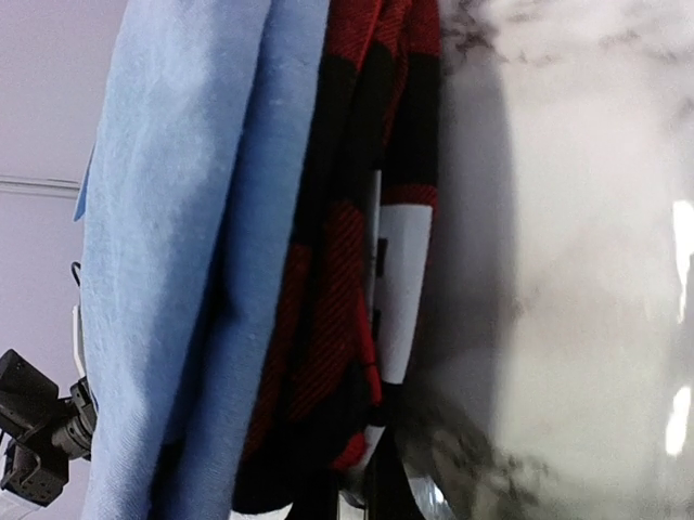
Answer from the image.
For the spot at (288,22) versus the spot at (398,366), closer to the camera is the spot at (288,22).
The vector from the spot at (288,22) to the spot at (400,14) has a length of 3.4 cm.
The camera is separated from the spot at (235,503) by 6.0 cm.
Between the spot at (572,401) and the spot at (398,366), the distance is 3.6 cm.
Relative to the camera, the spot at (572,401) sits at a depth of 5.8 cm.
